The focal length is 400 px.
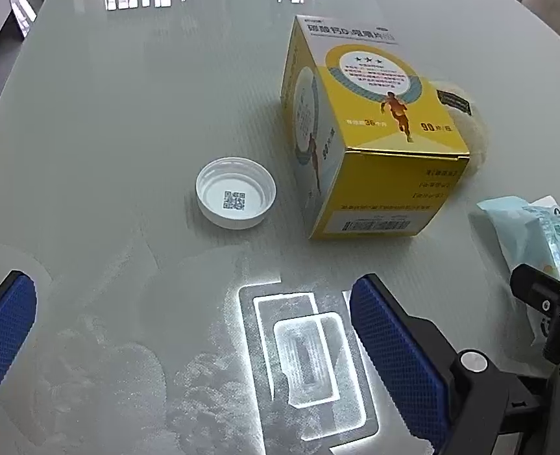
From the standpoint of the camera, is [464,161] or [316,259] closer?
[464,161]

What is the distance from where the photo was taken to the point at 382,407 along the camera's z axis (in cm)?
16.3

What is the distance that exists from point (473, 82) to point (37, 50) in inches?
16.03

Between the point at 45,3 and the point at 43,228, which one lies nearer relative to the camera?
the point at 43,228

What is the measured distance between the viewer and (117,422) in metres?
0.137

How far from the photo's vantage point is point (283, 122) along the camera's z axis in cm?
25.5

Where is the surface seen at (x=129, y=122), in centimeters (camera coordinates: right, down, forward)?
(-9.4, -6.5, 23.1)

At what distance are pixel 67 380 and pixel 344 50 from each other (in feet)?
0.679

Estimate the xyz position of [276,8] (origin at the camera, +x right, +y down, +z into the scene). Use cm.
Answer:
(0.5, -22.0, 36.2)

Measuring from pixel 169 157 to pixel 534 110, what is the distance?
0.370 meters

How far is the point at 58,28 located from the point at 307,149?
0.264 meters

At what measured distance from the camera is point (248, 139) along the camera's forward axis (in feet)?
0.794

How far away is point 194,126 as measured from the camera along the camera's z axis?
24.0 cm

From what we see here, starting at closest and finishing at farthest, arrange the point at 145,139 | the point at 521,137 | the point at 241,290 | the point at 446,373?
the point at 446,373 < the point at 241,290 < the point at 145,139 < the point at 521,137

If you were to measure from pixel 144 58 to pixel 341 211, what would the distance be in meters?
0.203

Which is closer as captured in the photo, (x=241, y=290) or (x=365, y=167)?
(x=365, y=167)

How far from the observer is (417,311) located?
0.636ft

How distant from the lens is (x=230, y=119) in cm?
24.9

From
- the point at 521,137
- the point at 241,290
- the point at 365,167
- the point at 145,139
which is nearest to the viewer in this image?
the point at 365,167

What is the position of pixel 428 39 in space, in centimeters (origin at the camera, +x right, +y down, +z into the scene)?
(17.4, -19.6, 38.5)

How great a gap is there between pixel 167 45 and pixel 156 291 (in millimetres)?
216

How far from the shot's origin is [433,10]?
1.484 feet

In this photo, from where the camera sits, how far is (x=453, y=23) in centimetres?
43.8
